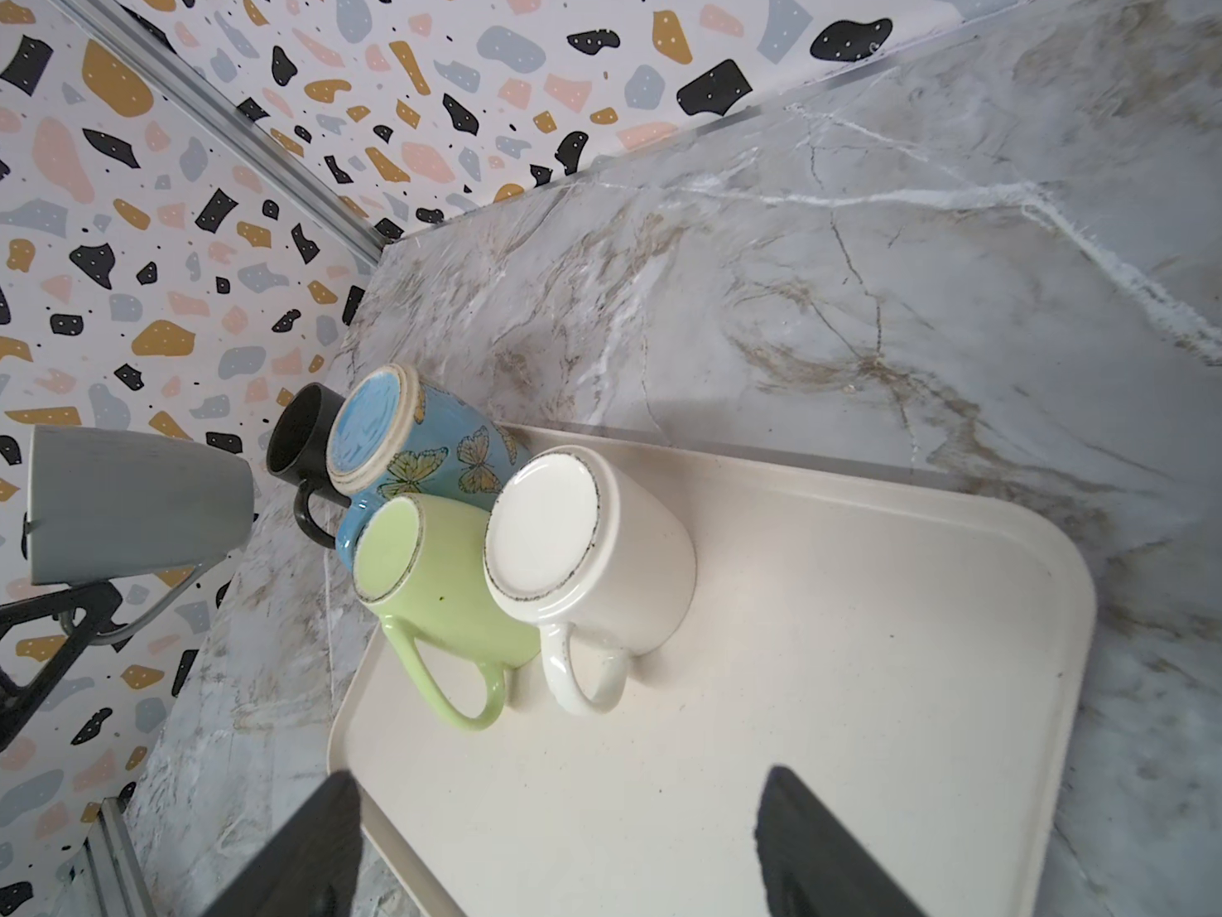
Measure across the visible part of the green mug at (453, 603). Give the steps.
Actual span ~ 12.0 cm
Edges: (388, 501), (505, 683)
Span in the image = sqrt((505 - 388)**2 + (683 - 501)**2) = 216 px
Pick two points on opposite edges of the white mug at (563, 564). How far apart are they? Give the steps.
Actual span ~ 10.5 cm
Edges: (493, 508), (661, 643)
Span in the image = sqrt((661 - 493)**2 + (643 - 508)**2) = 216 px
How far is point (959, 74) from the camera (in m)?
0.311
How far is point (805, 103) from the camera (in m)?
0.374
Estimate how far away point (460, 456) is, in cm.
34.0
